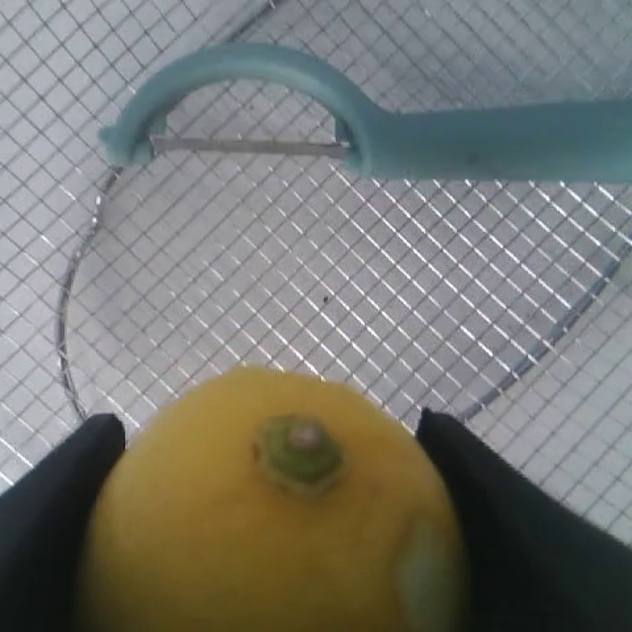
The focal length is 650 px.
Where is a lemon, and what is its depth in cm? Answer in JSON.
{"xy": [271, 506], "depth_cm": 8.3}
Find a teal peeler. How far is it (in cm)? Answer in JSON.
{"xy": [626, 141], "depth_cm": 16.3}
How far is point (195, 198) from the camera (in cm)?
19.1
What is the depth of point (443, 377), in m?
0.193
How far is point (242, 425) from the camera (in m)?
0.092
